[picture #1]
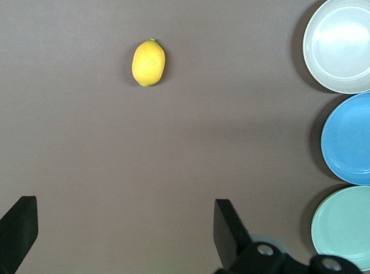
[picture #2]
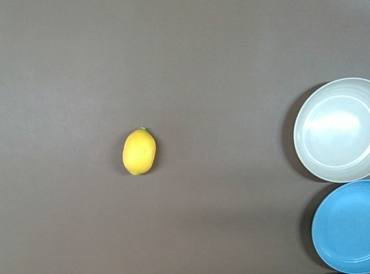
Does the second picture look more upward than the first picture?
yes
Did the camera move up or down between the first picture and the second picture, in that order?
up
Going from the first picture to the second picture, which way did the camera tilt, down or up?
up
